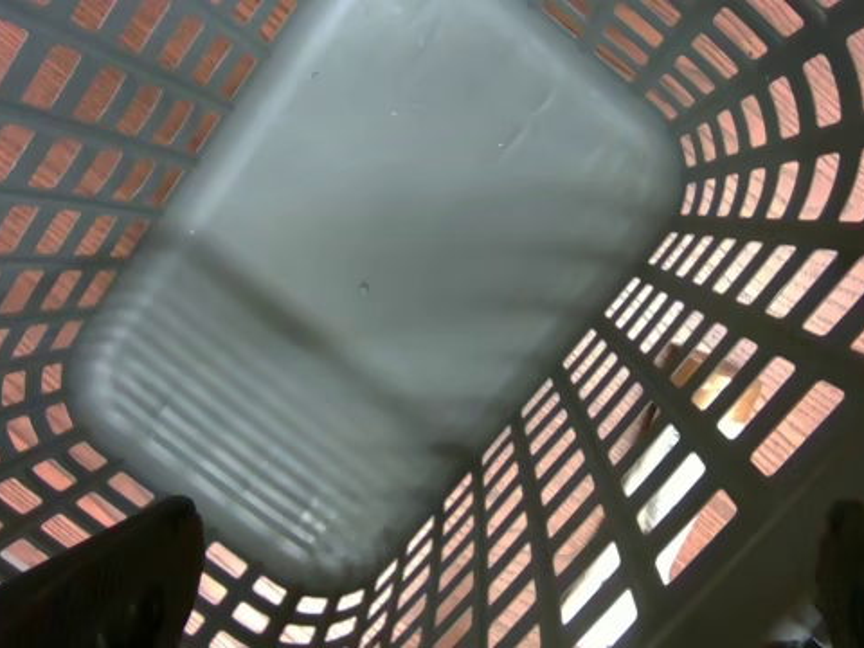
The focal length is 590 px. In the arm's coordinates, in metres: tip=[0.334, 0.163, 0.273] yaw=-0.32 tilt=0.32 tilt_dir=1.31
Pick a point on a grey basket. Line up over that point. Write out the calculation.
Grey basket: at (809, 330)
Where the gripper would land: (508, 322)
Offset right in the image ~ 0.086 m
Offset up in the image ~ 0.023 m
Image right, in the arm's axes = (cos(yaw), sin(yaw)) = (cos(-0.32), sin(-0.32)) = (0.949, -0.315)
Image up, in the arm's axes = (-sin(yaw), cos(yaw)) = (0.315, 0.949)
Move = offset right * image right + offset up * image up = 0.086 * (0.949, -0.315) + 0.023 * (0.315, 0.949) = (0.089, -0.005) m
Target = tip + move = (0.334, 0.163) + (0.089, -0.005) = (0.423, 0.158) m
Distance to move = sqrt(0.089**2 + (-0.005)**2) = 0.089 m
Lined up already (within 0.02 m)? 0.089 >= 0.02, so no
